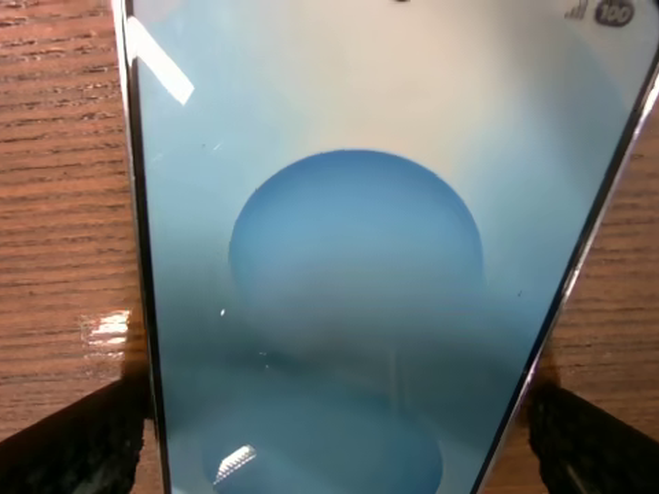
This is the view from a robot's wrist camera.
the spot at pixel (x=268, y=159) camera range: 69 mm.
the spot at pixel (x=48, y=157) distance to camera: 73 mm.
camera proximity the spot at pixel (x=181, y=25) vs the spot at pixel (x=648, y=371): The spot at pixel (x=181, y=25).
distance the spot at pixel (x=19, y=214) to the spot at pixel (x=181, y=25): 44 mm.
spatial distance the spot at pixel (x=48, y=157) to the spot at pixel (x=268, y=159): 36 mm.
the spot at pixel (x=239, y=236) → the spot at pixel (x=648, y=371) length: 87 mm.
